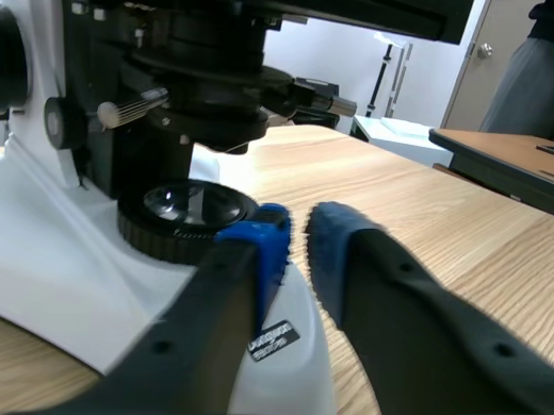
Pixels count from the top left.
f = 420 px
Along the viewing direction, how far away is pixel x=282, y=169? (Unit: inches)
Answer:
20.6 in, roughly.
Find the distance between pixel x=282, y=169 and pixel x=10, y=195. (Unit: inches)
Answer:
That's roughly 13.7 in.
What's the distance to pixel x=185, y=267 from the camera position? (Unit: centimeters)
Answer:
Approximately 16.2 cm.
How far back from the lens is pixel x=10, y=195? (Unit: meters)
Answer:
Close to 0.211 m.
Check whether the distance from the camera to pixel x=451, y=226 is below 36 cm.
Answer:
No.
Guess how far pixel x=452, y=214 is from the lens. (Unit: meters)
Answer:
I'd estimate 0.488 m.
